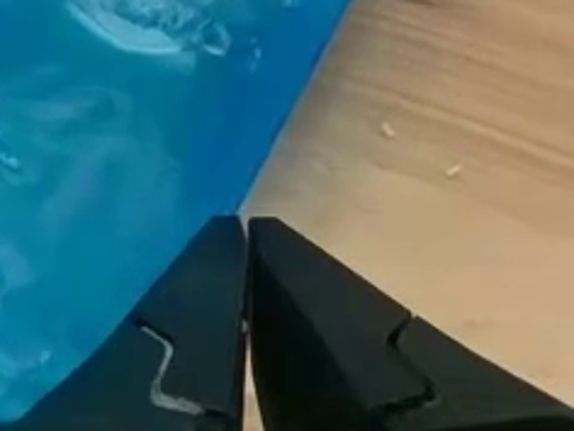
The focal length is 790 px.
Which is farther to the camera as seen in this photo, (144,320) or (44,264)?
(44,264)

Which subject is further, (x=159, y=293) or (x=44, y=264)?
(x=44, y=264)

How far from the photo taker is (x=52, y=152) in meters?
0.119

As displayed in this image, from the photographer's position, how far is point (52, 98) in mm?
116

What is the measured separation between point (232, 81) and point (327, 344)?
4.8 centimetres

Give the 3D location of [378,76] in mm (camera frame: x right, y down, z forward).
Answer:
(12, -19, 109)

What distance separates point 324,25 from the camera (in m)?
0.104

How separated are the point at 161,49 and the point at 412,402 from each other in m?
0.065

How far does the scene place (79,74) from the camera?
113 mm

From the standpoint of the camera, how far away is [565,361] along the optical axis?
11.6cm

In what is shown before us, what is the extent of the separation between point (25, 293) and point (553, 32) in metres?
0.089

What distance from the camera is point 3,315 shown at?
0.133 metres

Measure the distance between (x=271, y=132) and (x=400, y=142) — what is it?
18 millimetres

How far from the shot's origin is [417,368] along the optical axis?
0.068 meters

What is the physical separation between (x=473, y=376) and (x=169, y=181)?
0.061 m

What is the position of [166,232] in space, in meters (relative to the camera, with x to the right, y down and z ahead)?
(-0.018, 0.002, 0.119)

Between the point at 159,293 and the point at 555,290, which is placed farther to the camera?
the point at 555,290

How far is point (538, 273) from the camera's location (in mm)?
113

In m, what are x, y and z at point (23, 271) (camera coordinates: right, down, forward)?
(-0.044, 0.009, 0.128)

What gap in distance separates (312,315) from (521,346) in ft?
0.164

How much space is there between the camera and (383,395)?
6.4 cm
